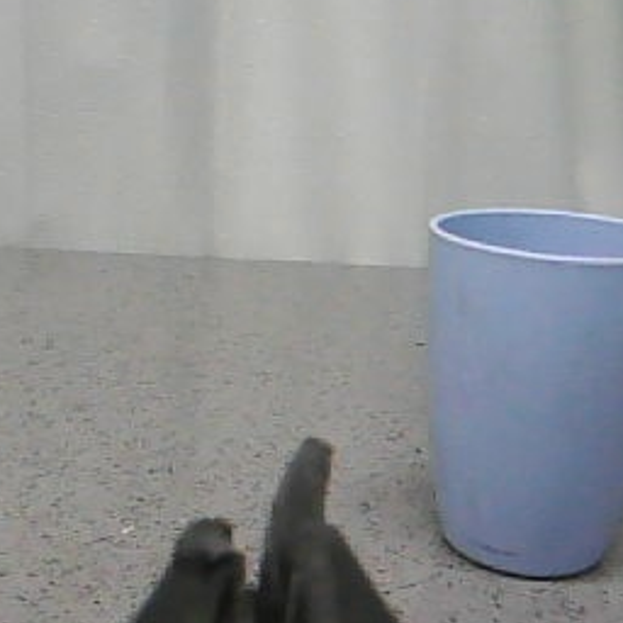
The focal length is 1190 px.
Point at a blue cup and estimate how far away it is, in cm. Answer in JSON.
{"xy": [551, 302], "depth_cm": 33.8}
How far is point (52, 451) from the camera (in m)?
0.459
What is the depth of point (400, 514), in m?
0.422
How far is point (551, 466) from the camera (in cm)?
35.8
